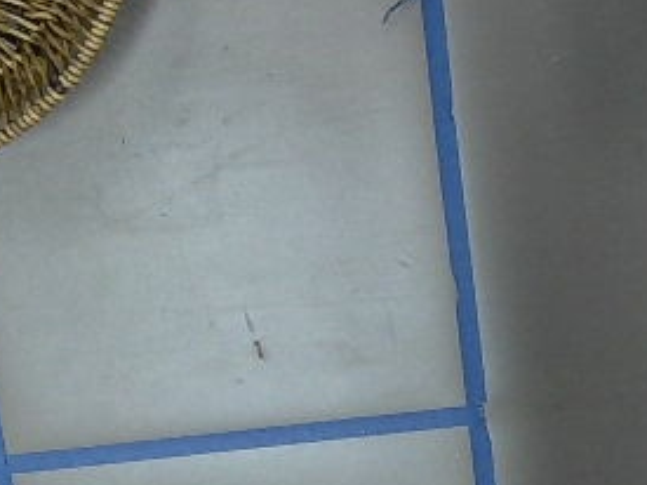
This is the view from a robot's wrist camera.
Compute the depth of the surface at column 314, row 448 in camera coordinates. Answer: 52.0 cm
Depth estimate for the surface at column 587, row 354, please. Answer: 49.8 cm
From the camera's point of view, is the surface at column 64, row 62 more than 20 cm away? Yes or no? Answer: yes
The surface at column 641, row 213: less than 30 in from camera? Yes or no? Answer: yes
